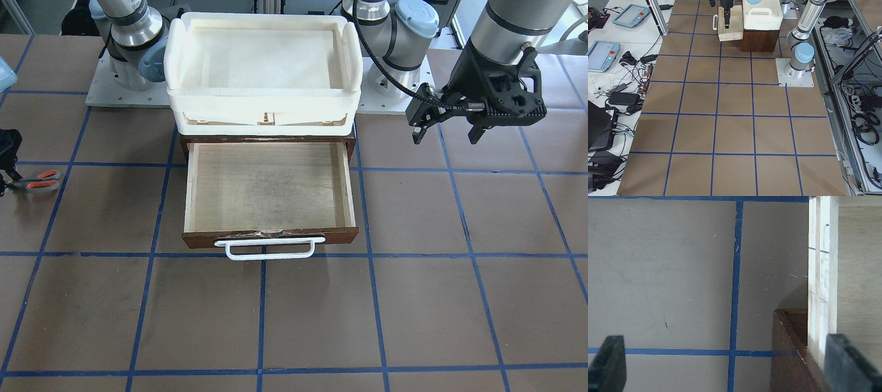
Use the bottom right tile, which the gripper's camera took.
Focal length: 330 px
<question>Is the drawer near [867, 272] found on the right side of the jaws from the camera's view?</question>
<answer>yep</answer>
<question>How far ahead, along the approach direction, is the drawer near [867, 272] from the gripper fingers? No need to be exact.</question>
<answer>0.21 meters</answer>
